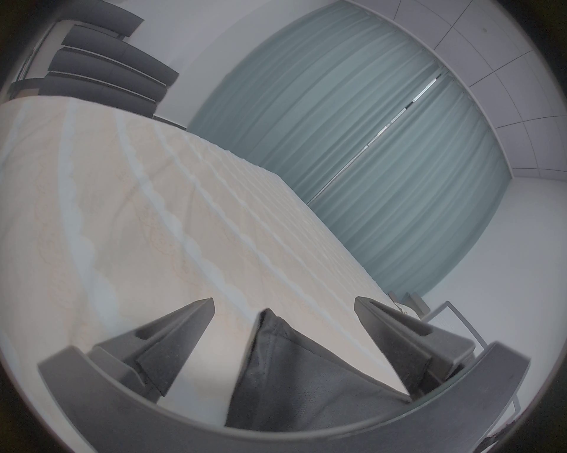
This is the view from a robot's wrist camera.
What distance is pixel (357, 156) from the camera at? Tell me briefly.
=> It's 116.8 centimetres away.
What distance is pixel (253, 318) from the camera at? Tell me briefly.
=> It's 11.0 centimetres away.
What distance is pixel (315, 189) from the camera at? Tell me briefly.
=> It's 129.1 centimetres away.
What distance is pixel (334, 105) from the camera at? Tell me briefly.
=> It's 111.1 centimetres away.
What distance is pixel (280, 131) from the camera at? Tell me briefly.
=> It's 126.3 centimetres away.
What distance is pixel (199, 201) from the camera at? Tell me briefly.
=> It's 16.7 centimetres away.
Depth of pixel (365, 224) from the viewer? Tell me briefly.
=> Maybe 126.2 centimetres.
